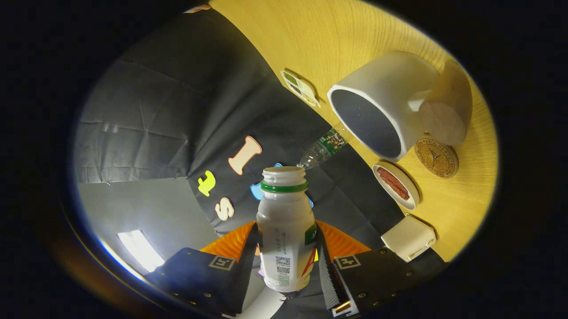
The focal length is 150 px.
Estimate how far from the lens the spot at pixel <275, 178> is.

105 millimetres.

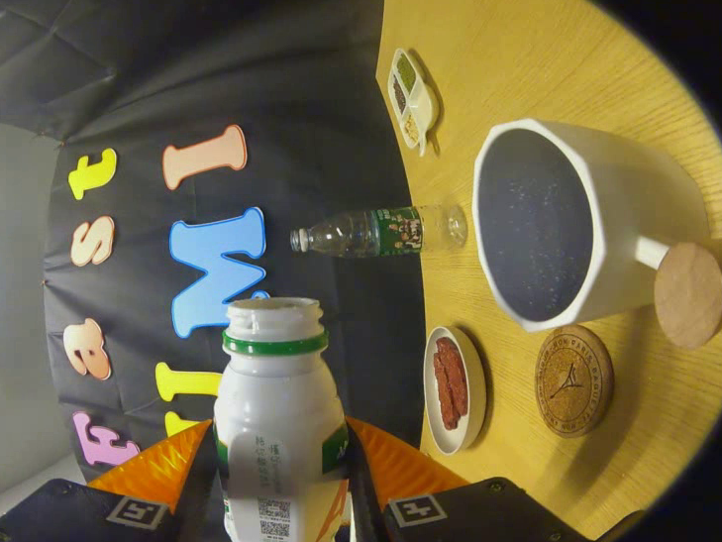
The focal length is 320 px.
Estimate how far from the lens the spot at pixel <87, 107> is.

622 millimetres.

